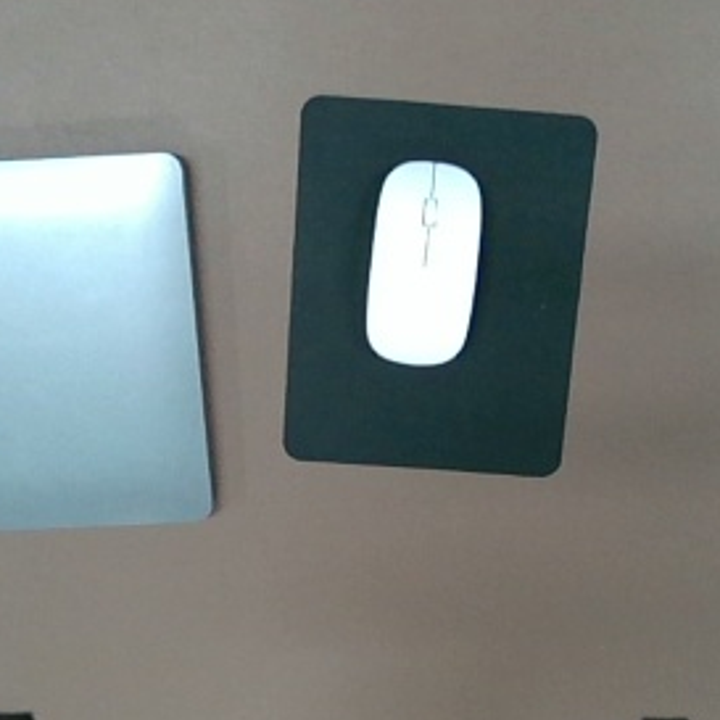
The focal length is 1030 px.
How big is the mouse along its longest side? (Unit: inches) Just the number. 4.5
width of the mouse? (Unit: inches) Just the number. 2.3
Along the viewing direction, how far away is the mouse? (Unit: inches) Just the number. 22.0
